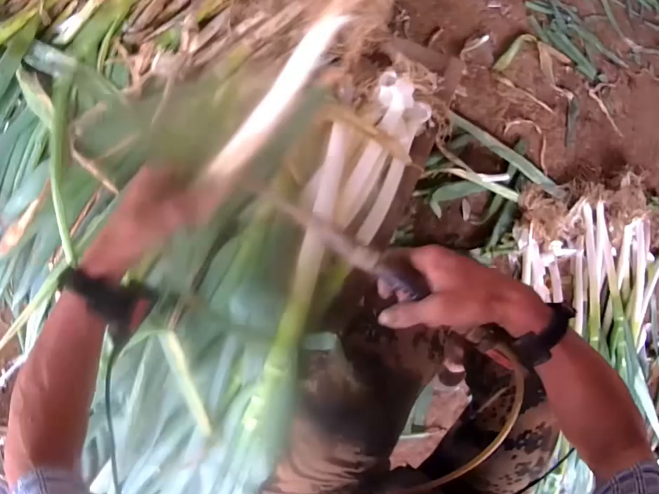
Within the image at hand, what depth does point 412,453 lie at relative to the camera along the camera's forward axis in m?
0.866

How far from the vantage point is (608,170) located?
0.964 metres

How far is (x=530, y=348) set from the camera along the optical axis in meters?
0.367

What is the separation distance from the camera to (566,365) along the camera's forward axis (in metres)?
0.339

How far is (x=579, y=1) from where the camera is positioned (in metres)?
1.120

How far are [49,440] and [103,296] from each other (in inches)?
5.73

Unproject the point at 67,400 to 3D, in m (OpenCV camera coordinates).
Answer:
(-0.221, 0.144, 0.308)

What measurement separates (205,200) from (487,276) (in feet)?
0.875

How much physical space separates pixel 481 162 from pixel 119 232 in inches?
32.77

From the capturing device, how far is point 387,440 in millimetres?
483

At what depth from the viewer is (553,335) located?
347mm

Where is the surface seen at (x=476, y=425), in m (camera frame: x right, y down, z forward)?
(0.180, 0.222, 0.473)

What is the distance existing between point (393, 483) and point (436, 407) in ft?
1.369

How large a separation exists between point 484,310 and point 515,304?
29mm

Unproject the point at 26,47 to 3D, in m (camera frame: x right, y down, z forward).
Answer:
(-0.469, -0.292, 0.490)

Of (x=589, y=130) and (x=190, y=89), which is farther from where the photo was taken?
(x=589, y=130)

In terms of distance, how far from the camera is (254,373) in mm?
518

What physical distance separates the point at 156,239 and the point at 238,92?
0.822 ft

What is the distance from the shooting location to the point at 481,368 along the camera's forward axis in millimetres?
506
